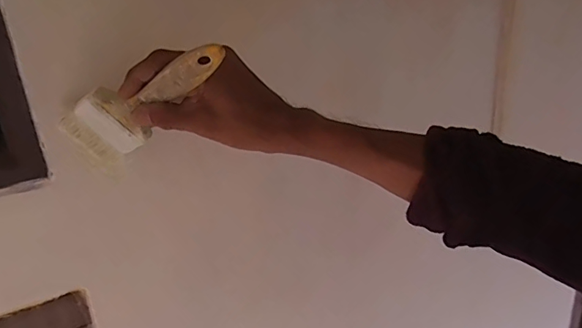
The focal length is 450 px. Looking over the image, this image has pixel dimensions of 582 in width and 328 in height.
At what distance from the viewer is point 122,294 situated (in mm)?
494

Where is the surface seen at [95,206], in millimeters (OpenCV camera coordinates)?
(-197, 43, 447)

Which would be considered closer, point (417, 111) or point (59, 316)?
point (59, 316)

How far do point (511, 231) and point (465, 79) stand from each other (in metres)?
0.469

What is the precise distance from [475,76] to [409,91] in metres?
0.189

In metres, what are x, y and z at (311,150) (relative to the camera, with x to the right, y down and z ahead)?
(0.016, -0.011, 0.359)

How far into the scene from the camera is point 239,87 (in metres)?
0.348

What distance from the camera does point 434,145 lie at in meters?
0.346

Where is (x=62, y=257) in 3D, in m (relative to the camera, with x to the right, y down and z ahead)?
(-0.231, 0.095, 0.450)

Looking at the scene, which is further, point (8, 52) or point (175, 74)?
point (8, 52)

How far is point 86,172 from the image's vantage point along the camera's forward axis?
434mm

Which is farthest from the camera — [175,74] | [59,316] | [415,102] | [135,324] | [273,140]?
[415,102]

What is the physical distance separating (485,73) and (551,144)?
2.315 ft

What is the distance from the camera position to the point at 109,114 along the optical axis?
378 mm

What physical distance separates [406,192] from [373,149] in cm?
5.0

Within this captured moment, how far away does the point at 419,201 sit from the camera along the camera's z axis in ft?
1.152

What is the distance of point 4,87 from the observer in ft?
1.274

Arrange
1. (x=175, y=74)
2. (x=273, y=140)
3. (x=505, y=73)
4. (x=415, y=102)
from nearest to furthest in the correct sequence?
1. (x=175, y=74)
2. (x=273, y=140)
3. (x=415, y=102)
4. (x=505, y=73)

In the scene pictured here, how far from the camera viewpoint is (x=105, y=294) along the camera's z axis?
48.5 centimetres

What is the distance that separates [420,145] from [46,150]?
1.106 feet

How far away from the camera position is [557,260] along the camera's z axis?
0.311 m

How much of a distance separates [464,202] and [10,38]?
15.51 inches

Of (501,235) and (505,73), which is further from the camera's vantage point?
(505,73)
